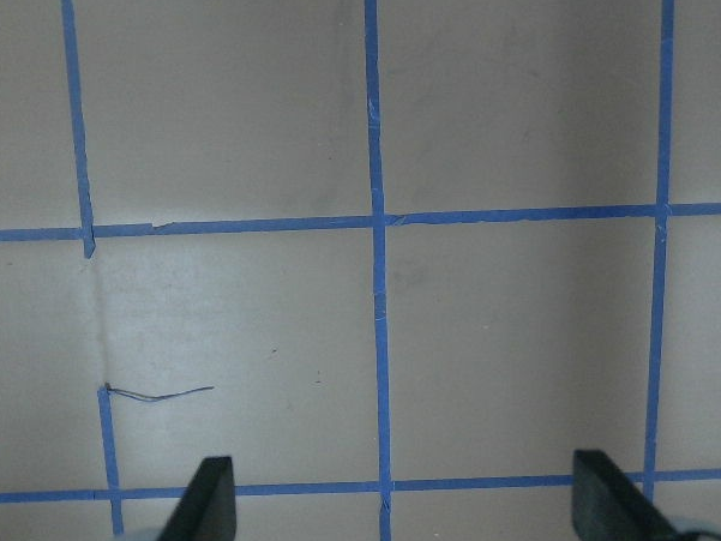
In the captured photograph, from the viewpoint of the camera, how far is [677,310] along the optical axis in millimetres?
482

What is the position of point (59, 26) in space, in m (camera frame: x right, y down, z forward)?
(-0.243, -0.196, 0.445)

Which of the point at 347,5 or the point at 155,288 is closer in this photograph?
the point at 347,5

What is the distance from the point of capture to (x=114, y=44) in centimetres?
44.7

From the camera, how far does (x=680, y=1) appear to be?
17.44 inches

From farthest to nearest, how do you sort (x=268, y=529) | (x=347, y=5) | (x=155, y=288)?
(x=268, y=529) → (x=155, y=288) → (x=347, y=5)

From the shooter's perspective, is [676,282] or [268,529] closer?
[676,282]

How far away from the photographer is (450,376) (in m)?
0.490

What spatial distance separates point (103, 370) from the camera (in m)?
0.489

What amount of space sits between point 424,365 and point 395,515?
0.471 ft

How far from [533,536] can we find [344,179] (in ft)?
1.203

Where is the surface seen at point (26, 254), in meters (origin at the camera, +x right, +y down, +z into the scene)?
(-0.284, -0.013, 0.473)

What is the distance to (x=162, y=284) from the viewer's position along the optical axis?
47.7 cm

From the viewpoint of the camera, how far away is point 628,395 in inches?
19.42

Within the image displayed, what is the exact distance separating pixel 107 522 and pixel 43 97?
0.377 metres

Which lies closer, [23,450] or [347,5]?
[347,5]

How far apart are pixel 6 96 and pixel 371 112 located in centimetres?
29.9

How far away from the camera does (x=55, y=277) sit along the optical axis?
47.6 centimetres

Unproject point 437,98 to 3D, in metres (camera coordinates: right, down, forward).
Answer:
(0.063, -0.140, 0.454)

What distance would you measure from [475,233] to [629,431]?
227mm

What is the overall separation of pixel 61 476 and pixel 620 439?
504mm

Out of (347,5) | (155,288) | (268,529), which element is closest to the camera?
(347,5)

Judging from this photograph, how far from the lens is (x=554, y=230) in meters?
0.471
